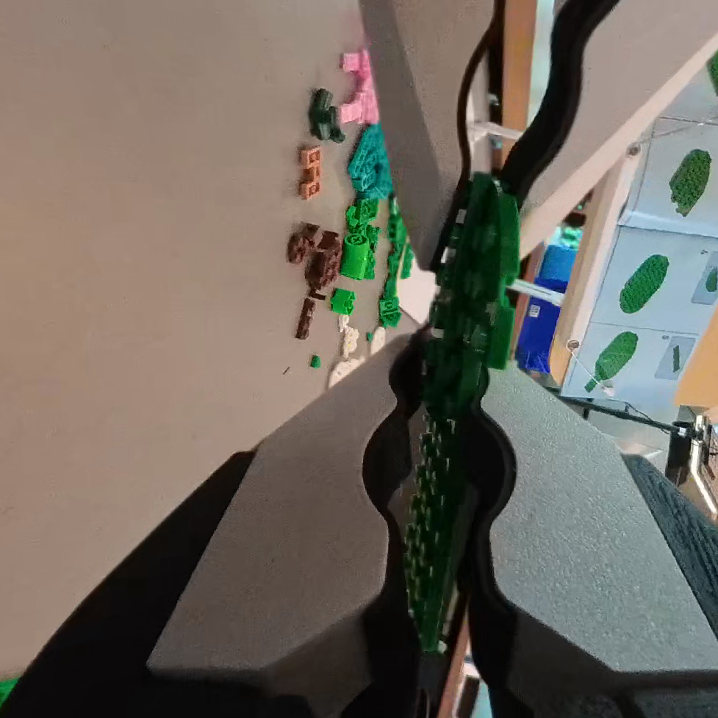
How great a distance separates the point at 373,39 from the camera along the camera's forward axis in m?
0.098

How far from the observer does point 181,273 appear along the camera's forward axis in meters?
0.241

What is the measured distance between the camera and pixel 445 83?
0.315 feet

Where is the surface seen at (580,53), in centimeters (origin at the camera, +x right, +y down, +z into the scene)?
(3.5, -4.8, 9.1)

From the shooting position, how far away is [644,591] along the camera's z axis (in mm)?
67

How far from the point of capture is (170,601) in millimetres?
74

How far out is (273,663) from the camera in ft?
0.213

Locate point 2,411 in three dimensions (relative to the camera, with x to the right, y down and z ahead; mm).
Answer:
(-97, 16, 181)

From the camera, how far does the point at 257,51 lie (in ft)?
0.826

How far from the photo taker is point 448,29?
0.092m

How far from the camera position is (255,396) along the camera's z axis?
12.79 inches
